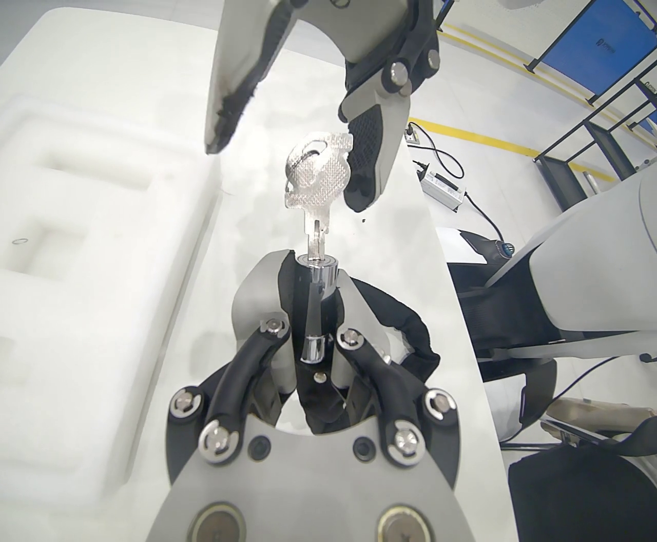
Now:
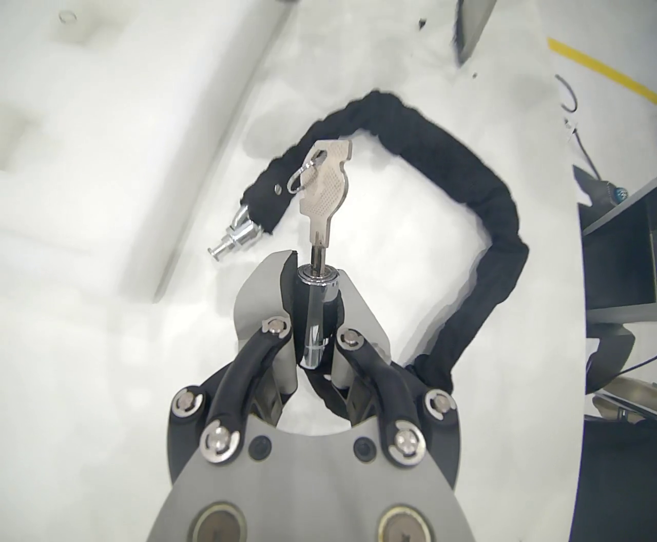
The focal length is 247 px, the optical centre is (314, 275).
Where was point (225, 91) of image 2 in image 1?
[169, 291]
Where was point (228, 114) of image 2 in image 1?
[173, 301]
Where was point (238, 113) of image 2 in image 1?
[181, 294]
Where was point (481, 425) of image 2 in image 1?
hidden
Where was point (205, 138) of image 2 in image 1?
[156, 335]
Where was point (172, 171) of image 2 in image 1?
[131, 381]
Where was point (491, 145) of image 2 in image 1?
[384, 273]
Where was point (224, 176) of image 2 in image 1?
[174, 353]
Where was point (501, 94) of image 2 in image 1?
[385, 229]
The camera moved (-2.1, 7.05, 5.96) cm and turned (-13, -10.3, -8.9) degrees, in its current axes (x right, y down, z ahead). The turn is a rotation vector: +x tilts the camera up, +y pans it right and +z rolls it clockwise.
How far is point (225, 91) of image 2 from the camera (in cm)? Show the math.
In image 1: (169, 291)
Lens distortion: too large to triangulate
Estimated depth ≈ 15.6 cm
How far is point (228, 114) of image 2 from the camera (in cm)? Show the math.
In image 1: (173, 301)
Lens distortion: small
Corrected for the turn = (173, 301) rotated by (13, 10.3, 8.9) degrees = (228, 228)
Disparity in y = 228 − 114 = 114 px
Pixels from centre = 228 − 275 = -47 px
Depth = (focal length × move down − pixels from centre × move ahead) / disparity = (247 × 7.05 − (-47) × 5.96) / 114 = (1741.35 − (-280.12)) / 114 = 2021.47 / 114 = 17.7 cm
